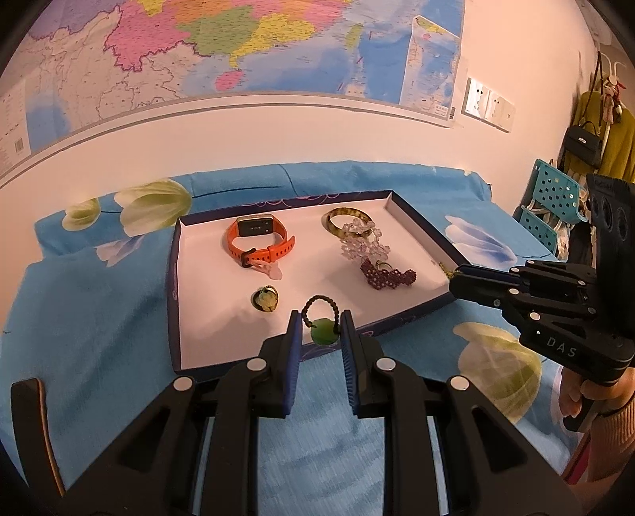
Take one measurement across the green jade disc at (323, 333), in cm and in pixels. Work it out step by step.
True size ≈ 1.4 cm
Edge pixels: (319, 318), (327, 345)
Size in the image = sqrt((327 - 319)^2 + (345 - 318)^2) = 28 px
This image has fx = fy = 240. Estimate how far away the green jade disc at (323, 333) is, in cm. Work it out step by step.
Depth = focal length * true size / size in the image = 240 * 1.4 / 28 = 12.0 cm
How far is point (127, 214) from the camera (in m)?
0.272
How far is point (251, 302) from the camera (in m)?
0.209
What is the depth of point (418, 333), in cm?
20.3
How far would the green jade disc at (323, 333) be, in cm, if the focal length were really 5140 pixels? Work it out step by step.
Depth = focal length * true size / size in the image = 5140 * 1.4 / 28 = 257.0 cm
